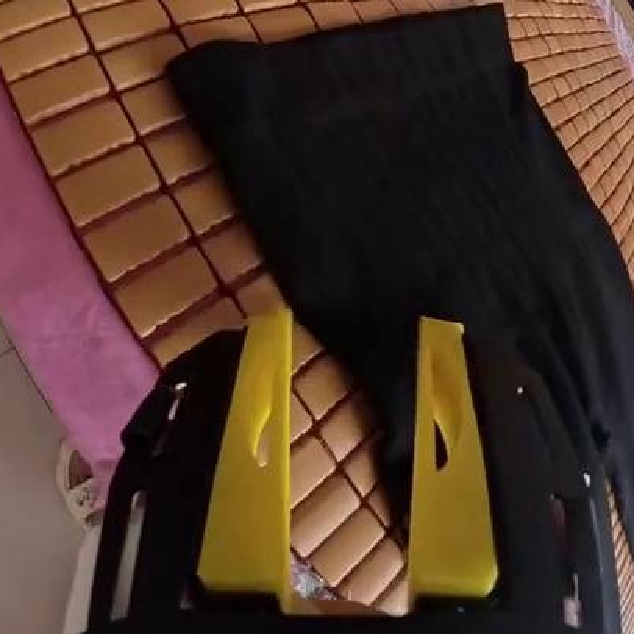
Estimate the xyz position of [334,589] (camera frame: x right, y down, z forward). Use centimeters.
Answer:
(0.7, 13.9, 20.1)

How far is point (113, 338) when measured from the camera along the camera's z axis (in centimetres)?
17.2

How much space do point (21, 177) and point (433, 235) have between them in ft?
0.707

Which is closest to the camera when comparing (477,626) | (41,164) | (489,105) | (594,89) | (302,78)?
(477,626)

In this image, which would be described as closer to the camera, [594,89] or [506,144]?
[506,144]

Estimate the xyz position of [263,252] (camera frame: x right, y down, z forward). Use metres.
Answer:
(-0.025, -0.030, 0.204)

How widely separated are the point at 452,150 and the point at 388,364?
0.501 feet

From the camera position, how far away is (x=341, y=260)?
21.8 centimetres

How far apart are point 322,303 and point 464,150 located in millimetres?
160

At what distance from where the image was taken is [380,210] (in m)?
0.235

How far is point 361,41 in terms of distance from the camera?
9.47 inches

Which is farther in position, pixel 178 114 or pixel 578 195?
pixel 578 195

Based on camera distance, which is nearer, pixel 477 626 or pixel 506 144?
pixel 477 626

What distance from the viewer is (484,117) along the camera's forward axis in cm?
29.4

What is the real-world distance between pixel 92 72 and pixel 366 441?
0.220 metres

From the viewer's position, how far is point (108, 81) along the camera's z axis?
171mm

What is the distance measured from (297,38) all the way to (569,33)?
489mm

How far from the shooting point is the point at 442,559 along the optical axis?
6.2cm

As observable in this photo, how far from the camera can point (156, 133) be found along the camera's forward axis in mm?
182

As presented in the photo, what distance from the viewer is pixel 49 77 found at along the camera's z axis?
0.515 ft

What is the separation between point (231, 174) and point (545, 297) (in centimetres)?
24.5

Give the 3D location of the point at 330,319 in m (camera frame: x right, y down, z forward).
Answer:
(0.006, 0.001, 0.214)

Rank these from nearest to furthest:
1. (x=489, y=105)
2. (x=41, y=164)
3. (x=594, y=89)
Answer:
1. (x=41, y=164)
2. (x=489, y=105)
3. (x=594, y=89)
